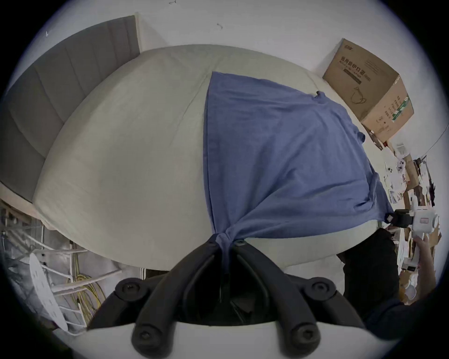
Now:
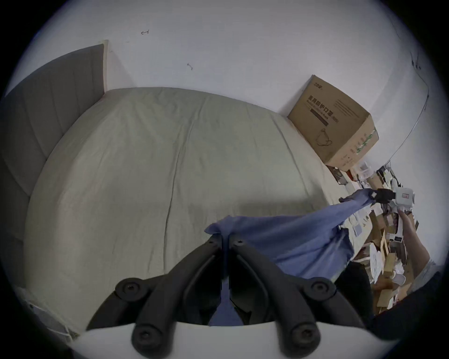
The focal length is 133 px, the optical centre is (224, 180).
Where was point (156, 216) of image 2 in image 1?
[180, 102]
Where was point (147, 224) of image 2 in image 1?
[170, 107]
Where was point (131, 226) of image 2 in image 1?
[155, 109]
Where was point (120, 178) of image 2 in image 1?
[153, 86]
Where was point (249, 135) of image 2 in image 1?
[279, 74]
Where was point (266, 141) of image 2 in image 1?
[296, 81]
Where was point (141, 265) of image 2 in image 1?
[152, 135]
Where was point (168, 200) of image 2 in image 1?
[195, 94]
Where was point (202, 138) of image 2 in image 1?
[232, 67]
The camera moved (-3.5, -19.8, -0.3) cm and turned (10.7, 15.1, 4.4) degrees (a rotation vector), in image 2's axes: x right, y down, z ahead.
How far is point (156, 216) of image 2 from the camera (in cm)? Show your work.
In image 1: (180, 102)
Lens distortion: too large to triangulate
Depth by eye ≈ 25.6 cm
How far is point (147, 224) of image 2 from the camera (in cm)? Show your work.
In image 1: (170, 107)
Lens distortion: too large to triangulate
Depth by eye ≈ 24.0 cm
